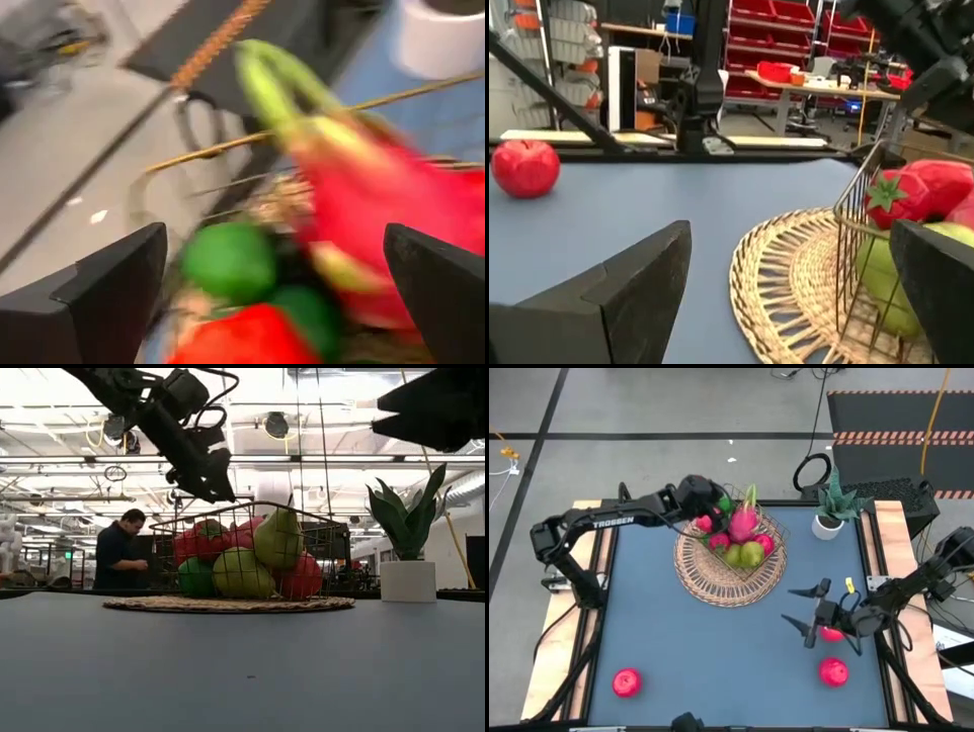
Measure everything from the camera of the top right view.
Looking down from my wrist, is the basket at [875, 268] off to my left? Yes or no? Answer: No.
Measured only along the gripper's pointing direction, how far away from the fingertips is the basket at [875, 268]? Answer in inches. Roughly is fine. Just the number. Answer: 7
